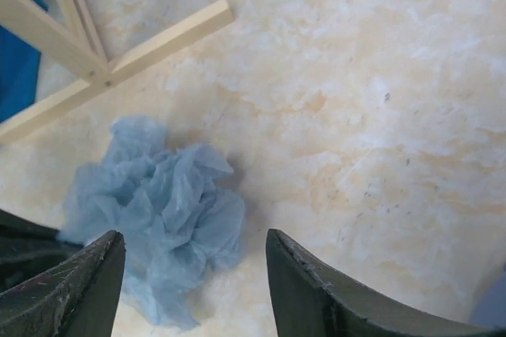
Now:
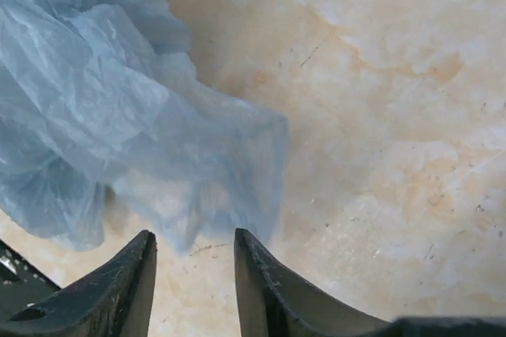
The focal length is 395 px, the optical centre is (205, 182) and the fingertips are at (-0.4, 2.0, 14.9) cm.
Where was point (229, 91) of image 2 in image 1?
[174, 148]
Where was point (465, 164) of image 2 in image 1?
[347, 164]
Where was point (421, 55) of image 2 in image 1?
[296, 97]
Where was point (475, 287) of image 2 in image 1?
[382, 256]
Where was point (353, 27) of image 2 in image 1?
[247, 90]
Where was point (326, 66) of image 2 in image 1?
[234, 118]
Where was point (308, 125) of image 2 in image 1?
[230, 160]
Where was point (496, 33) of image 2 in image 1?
[341, 73]
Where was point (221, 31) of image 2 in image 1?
[162, 109]
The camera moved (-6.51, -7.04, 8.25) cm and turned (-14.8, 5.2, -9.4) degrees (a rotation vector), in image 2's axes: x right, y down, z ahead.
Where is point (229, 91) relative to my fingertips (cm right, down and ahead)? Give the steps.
In image 1: (174, 148)
Lens distortion: small
With the camera's turn undone = (174, 148) rotated by (14.8, -5.2, 9.4) degrees = (150, 32)
Parallax in x = 150 - 229 = -79 px
Pixels from centre = 150 - 205 = -55 px
Depth = (focal length * move right - pixels from centre * move ahead) / parallax = (395 * (-6.51) - (-55) * 8.25) / (-79) = (-2571.45 - (-453.75)) / (-79) = -2117.7 / (-79) = 26.8 cm
Right of the camera = (x - centre x) * depth / focal length = (229 - 205) * 26.8 / 395 = 1.6 cm
Down from the camera = (y - centre y) * depth / focal length = (91 - 182) * 26.8 / 395 = -6.2 cm
From the fingertips = (right, down, depth) - fingertips = (1.6, -6.2, 26.8) - (-0.4, 2.0, 14.9) = (2.0, -8.2, 11.9) cm
Between the fingers? no
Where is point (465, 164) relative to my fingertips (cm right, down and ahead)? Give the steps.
In image 1: (347, 164)
Lens distortion: small
With the camera's turn undone = (347, 164) rotated by (14.8, -5.2, 9.4) degrees = (322, 82)
Parallax in x = 322 - 465 = -143 px
Pixels from centre = 322 - 205 = 117 px
Depth = (focal length * move right - pixels from centre * move ahead) / parallax = (395 * (-6.51) - 117 * 8.25) / (-143) = (-2571.45 - 965.25) / (-143) = -3536.7 / (-143) = 24.7 cm
Right of the camera ≈ 16.5 cm
Down from the camera ≈ -1.1 cm
From the fingertips = (right, down, depth) - fingertips = (16.5, -1.1, 24.7) - (-0.4, 2.0, 14.9) = (16.9, -3.1, 9.8) cm
Between the fingers? no
